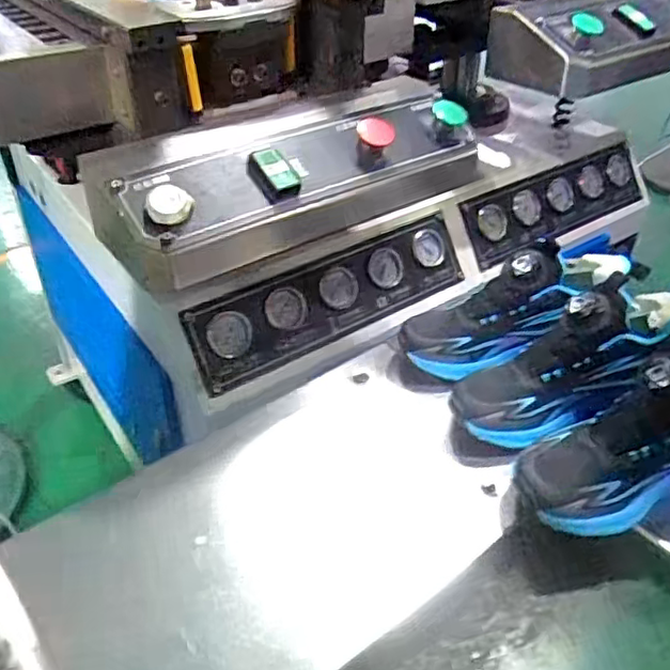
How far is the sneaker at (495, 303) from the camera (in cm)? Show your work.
Opposite edges: (411, 365), (609, 243)
Actual size across the view: about 23.1 cm
Apparent size = sqrt((609 - 411)^2 + (365 - 243)^2) = 233 px
Focal length: about 650 px
Depth = focal length * actual size / apparent size = 650 * 23.1 / 233 = 64.4 cm
